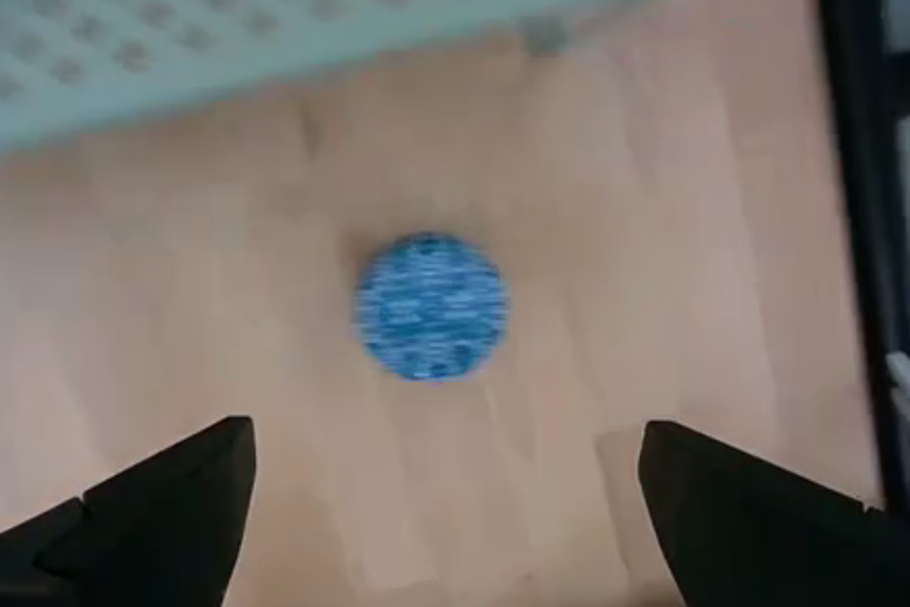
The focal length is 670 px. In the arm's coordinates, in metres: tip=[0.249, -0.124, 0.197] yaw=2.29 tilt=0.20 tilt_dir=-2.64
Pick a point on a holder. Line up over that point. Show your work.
Holder: pixel (428, 306)
Spot straight below the gripper: (391, 315)
Offset right in the image: about 0.015 m
Offset up in the image: about 0.004 m
Image right, in the arm's axes = (cos(yaw), sin(yaw)) = (cos(2.29), sin(2.29)) = (-0.659, 0.752)
Image up, in the arm's axes = (-sin(yaw), cos(yaw)) = (-0.752, -0.659)
Move = offset right * image right + offset up * image up = 0.015 * (-0.659, 0.752) + 0.004 * (-0.752, -0.659) = (-0.013, 0.009) m
Goal = tip + move = (0.249, -0.124) + (-0.013, 0.009) = (0.236, -0.115) m
Distance to move = sqrt((-0.013)^2 + 0.009^2) = 0.016 m
Lined up to begin with (within 0.02 m)? 0.016 < 0.02, so yes
